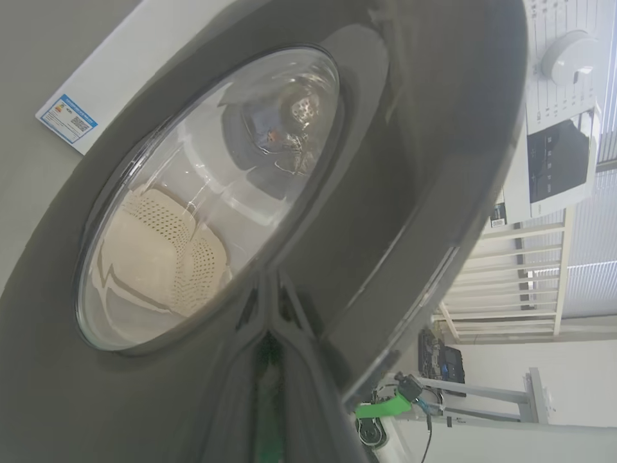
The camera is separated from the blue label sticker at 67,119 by 50 cm.
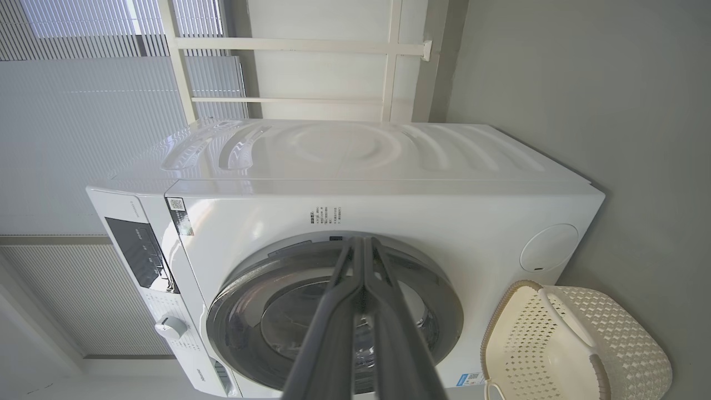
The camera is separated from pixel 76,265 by 136 cm.
